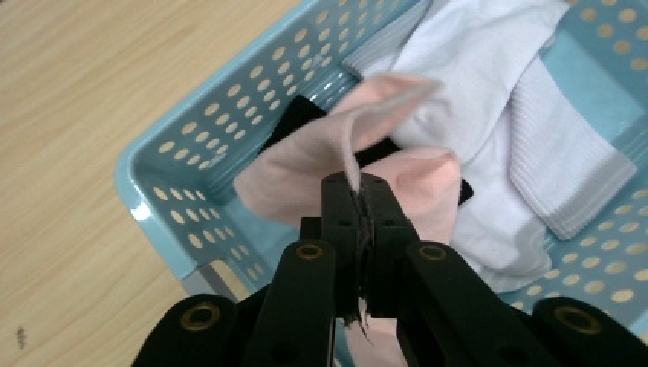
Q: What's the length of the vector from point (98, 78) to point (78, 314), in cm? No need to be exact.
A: ~17 cm
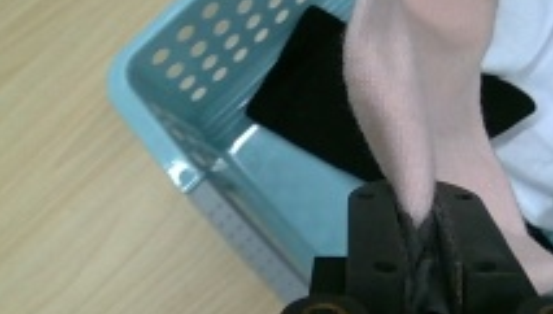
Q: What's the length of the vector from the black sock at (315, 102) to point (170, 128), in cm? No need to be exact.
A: ~9 cm
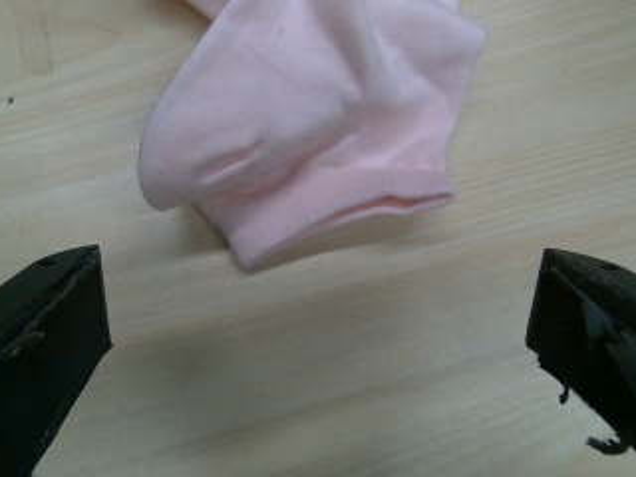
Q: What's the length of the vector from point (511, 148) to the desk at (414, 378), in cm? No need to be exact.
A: ~8 cm
